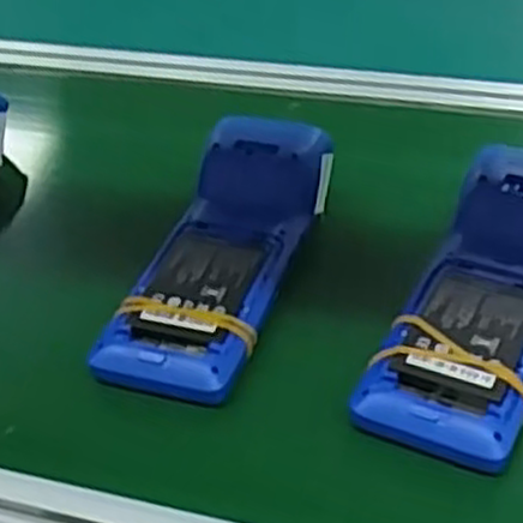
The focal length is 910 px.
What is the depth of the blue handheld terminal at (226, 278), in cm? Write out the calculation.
Opposite edges: (298, 122), (148, 392)
True span ≈ 18.7 cm
Span in pixels = sqrt((298 - 148)^2 + (392 - 122)^2) = 309 px
Distance = focal length * true span / span in pixels = 910 * 18.7 / 309 = 55.1 cm
